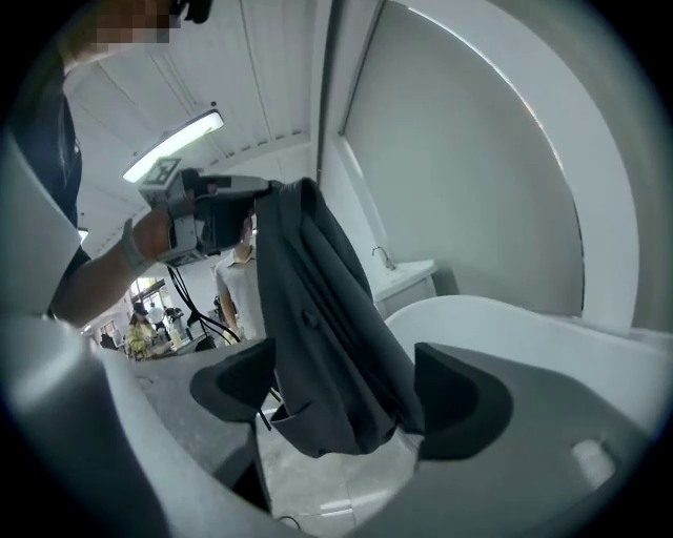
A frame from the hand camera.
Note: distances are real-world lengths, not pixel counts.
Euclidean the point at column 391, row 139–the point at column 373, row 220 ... 88 centimetres
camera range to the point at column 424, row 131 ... 78 centimetres
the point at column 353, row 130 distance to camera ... 152 centimetres
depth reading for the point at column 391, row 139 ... 108 centimetres
